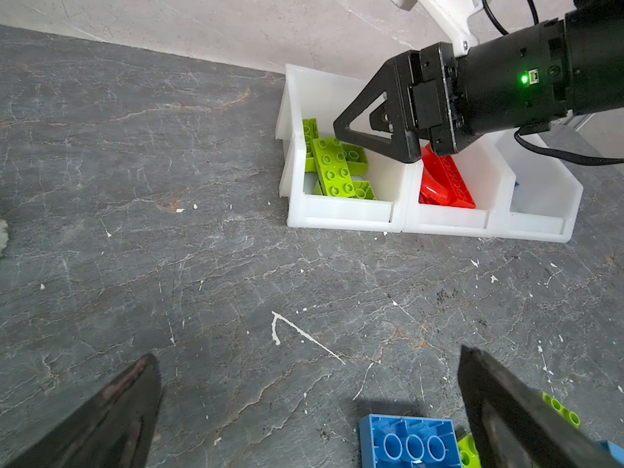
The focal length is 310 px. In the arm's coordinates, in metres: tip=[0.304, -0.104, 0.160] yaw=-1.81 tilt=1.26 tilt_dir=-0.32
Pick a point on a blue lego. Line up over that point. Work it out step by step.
Blue lego: at (407, 446)
Where the gripper would land: (254, 457)
Gap right in the image: about 0.102 m
Gap up in the image: about 0.006 m
Image right, in the arm's axes = (cos(yaw), sin(yaw)) = (cos(-1.81), sin(-1.81)) = (-0.237, -0.972)
Image up, in the arm's axes = (-sin(yaw), cos(yaw)) = (0.972, -0.237)
Move = gap right * image right + gap up * image up = 0.102 * (-0.237, -0.972) + 0.006 * (0.972, -0.237) = (-0.018, -0.101) m
Target = tip + move = (0.304, -0.104) + (-0.018, -0.101) = (0.286, -0.205) m
Distance to move = sqrt((-0.018)^2 + (-0.101)^2) = 0.103 m
Already lined up (within 0.02 m)? 0.103 >= 0.02, so no
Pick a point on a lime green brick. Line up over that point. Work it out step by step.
Lime green brick: at (334, 175)
Where the gripper would land: (254, 457)
Gap right in the image: about 0.048 m
Gap up in the image: about 0.208 m
Image right, in the arm's axes = (cos(yaw), sin(yaw)) = (cos(-1.81), sin(-1.81)) = (-0.237, -0.972)
Image up, in the arm's axes = (-sin(yaw), cos(yaw)) = (0.972, -0.237)
Move = gap right * image right + gap up * image up = 0.048 * (-0.237, -0.972) + 0.208 * (0.972, -0.237) = (0.191, -0.096) m
Target = tip + move = (0.304, -0.104) + (0.191, -0.096) = (0.495, -0.200) m
Distance to move = sqrt(0.191^2 + (-0.096)^2) = 0.214 m
Already lined up (within 0.02 m)? 0.214 >= 0.02, so no
